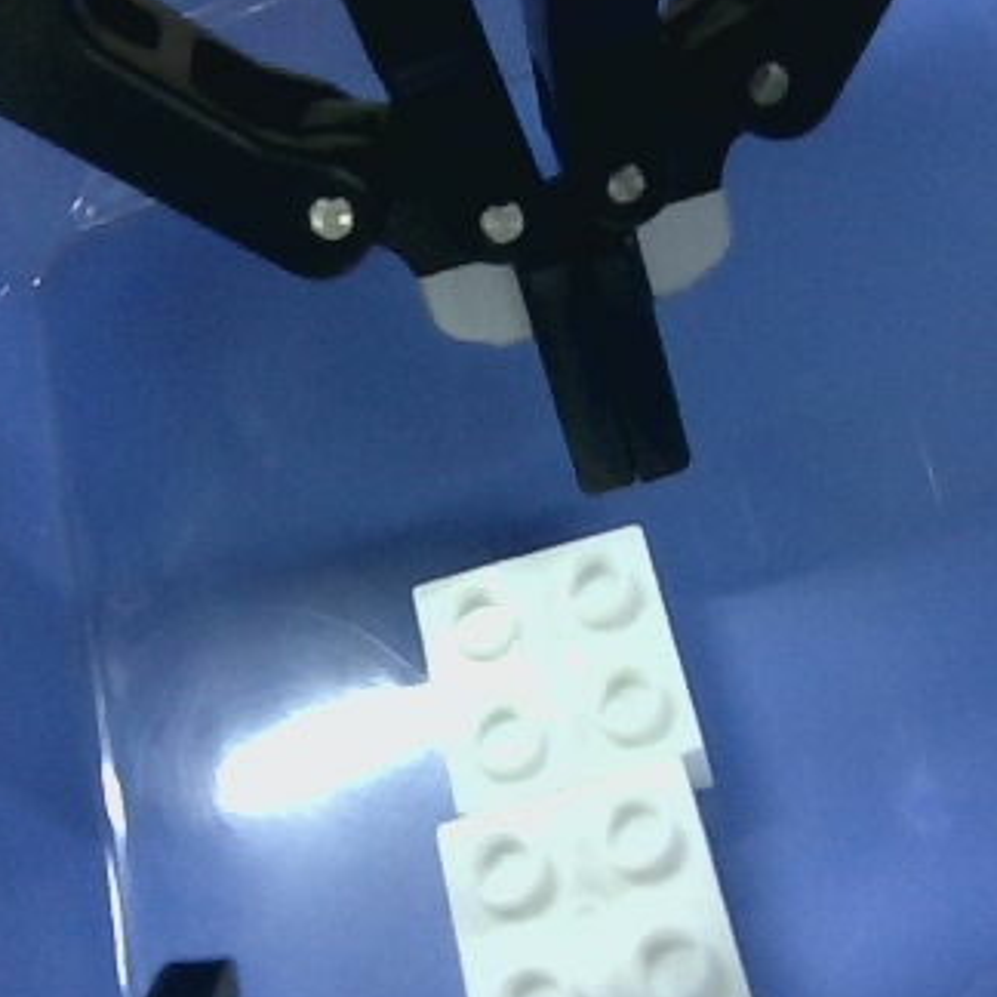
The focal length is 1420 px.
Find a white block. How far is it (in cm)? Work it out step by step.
Location: (595, 936)
Endpoints: (462, 970), (722, 896)
Size in pixels = √((722 − 462)² + (970 − 896)²) = 270 px
Physical size ≈ 3.2 cm
Distance = focal length × physical size ÷ size in pixels = 1420 × 3.2 ÷ 270 = 16.8 cm
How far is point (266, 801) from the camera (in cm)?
20.1
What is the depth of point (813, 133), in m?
0.238
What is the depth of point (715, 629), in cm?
20.2
